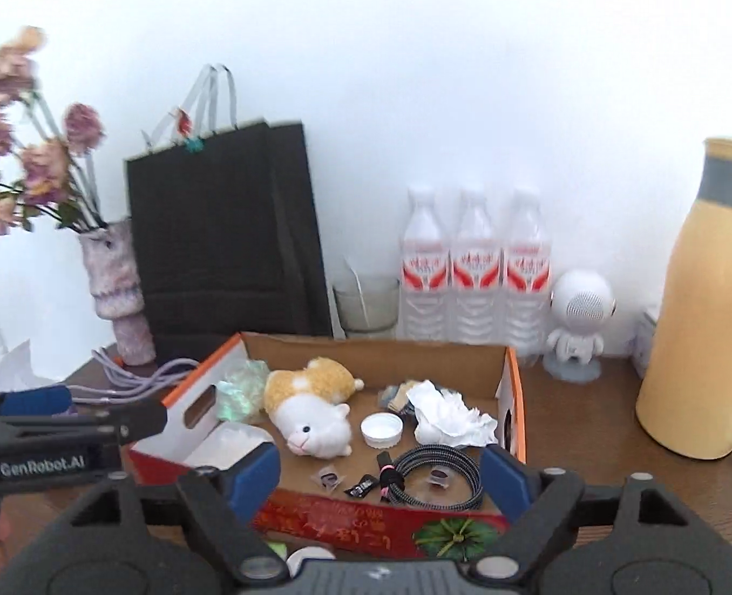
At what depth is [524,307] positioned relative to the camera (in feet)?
1.488

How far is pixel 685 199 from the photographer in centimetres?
39.4

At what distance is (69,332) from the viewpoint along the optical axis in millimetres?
777

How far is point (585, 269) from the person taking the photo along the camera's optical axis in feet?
1.536

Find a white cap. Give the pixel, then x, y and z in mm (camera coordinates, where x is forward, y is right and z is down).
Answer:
[380,430], at (373, 14, 127)

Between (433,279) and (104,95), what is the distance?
0.655 m

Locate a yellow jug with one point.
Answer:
(714, 311)

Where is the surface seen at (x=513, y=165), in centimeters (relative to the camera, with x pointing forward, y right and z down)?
(45.1, 17.7, -16.7)

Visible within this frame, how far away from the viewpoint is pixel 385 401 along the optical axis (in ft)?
1.377

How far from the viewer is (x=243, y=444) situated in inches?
13.05

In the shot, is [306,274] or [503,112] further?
[306,274]

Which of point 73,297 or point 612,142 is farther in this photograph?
point 73,297

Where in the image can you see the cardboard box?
(513,392)

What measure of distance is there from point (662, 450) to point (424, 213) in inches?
14.87

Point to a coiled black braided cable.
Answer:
(435, 452)

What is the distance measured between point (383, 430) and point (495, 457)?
272 millimetres

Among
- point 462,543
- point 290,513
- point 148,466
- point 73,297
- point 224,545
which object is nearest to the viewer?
point 224,545

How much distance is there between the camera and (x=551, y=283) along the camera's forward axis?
18.92 inches

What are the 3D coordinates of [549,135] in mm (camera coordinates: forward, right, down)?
(426, 218, -205)

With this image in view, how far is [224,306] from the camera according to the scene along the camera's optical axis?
19.39 inches

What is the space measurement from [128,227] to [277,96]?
11.26 inches
